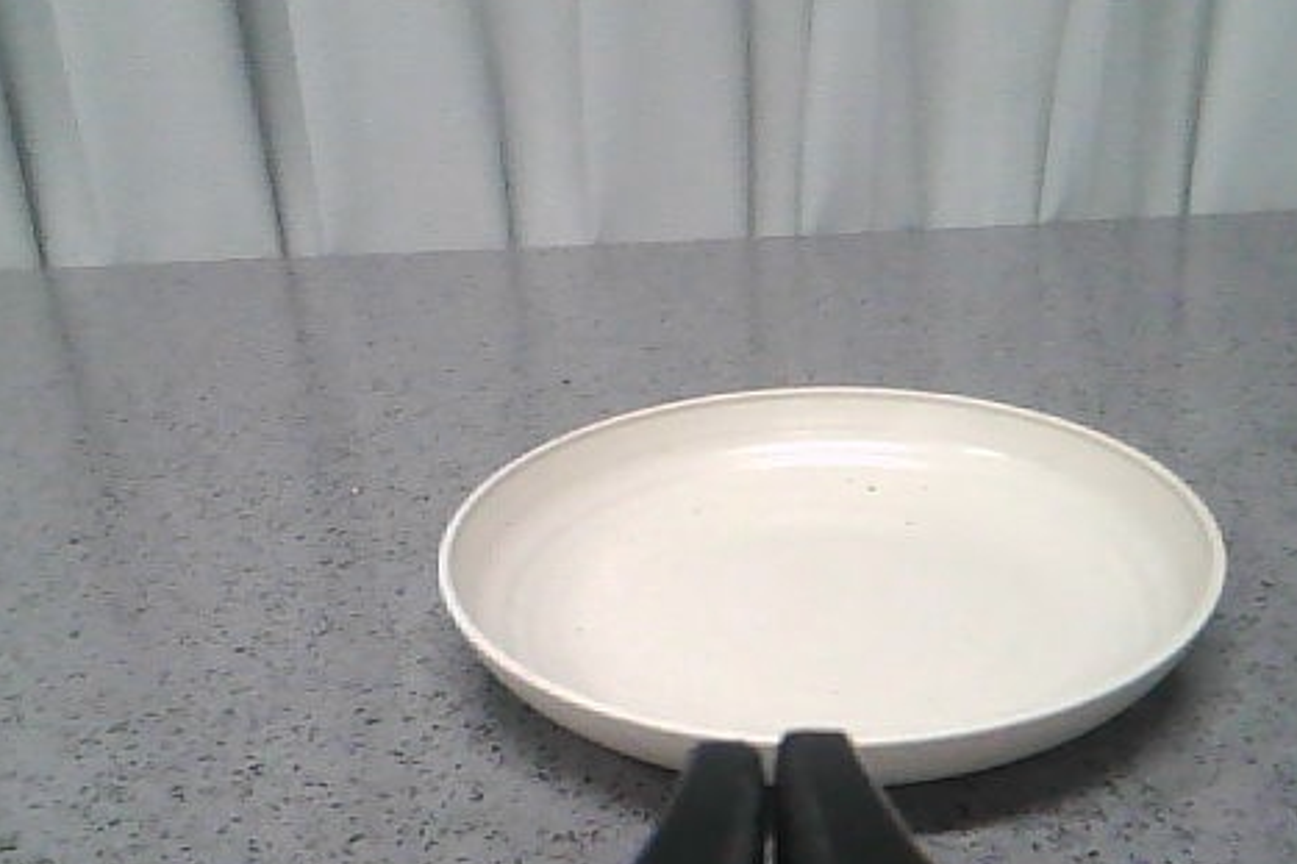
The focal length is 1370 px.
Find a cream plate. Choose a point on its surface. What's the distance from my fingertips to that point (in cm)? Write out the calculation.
Where the fingertips would meet: pixel (765, 827), depth ≈ 12.0 cm
Cream plate: pixel (951, 582), depth ≈ 37.1 cm
Forward = object depth - fingertip depth = 37.1 - 12.0 = 25.1 cm
Right of the fingertips ≈ 5.1 cm
Down from the fingertips ≈ -0.4 cm
Total distance = sqrt(forward^2 + right^2 + down^2) = sqrt(25.1^2 + 5.1^2 + (-0.4)^2) = 25.6 cm
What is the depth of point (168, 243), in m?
0.732
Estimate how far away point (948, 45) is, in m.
0.737
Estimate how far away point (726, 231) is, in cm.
75.6
